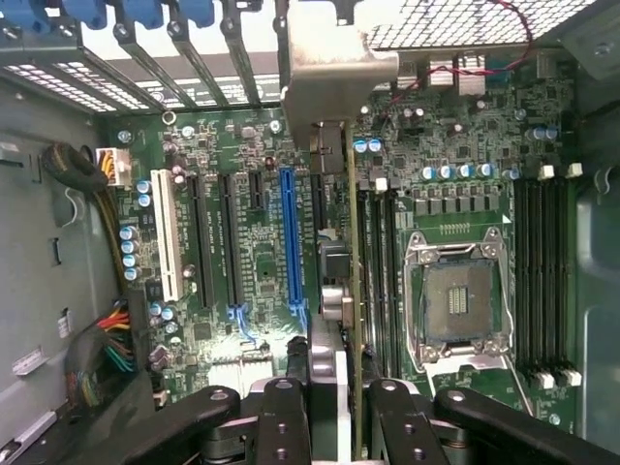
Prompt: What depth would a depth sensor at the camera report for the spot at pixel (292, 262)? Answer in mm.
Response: 255

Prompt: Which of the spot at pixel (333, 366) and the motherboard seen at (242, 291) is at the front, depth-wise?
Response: spot at pixel (333, 366)

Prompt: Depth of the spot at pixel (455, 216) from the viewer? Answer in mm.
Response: 267

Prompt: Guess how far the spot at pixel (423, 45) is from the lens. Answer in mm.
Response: 217

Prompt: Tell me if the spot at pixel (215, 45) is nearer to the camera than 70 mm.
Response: No.

